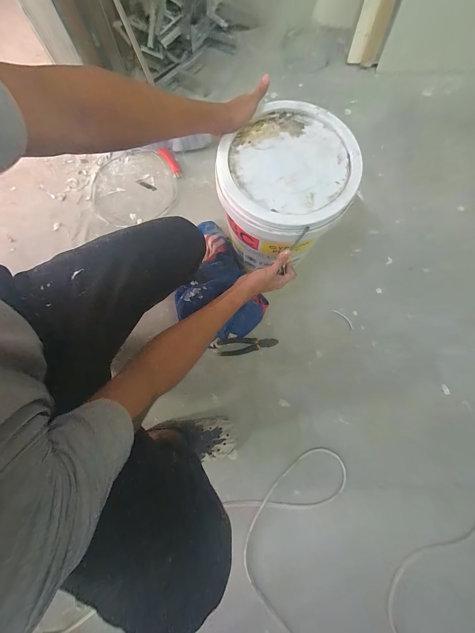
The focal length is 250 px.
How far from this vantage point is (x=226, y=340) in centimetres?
79.0

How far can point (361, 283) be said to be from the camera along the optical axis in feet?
2.758

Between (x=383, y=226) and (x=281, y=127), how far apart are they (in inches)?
22.58

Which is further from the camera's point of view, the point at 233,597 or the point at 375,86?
the point at 375,86

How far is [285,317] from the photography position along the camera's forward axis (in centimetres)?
81.6

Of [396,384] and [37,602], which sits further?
[396,384]

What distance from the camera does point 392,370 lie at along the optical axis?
2.603ft

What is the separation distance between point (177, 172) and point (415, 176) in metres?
0.890

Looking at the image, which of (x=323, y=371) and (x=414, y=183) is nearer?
(x=323, y=371)

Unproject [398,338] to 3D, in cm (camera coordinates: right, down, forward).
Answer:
(52.8, 7.2, 80.6)

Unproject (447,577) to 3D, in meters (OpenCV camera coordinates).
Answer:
(0.616, 0.769, 0.722)

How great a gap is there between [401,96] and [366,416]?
1.211 metres

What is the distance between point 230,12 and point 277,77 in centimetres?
30.8

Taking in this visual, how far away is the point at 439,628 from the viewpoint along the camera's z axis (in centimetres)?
61.4

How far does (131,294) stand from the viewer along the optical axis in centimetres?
53.8

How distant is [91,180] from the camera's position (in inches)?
36.92

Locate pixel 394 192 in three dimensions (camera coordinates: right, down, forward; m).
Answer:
(0.582, -0.462, 0.913)

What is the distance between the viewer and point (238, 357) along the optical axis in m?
0.787

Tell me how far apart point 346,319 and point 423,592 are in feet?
2.677

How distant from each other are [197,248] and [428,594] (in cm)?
115.4

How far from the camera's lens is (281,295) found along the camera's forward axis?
0.820m

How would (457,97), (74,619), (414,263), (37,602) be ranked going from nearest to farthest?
(37,602)
(74,619)
(414,263)
(457,97)

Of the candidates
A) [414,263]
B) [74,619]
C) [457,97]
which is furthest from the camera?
[457,97]
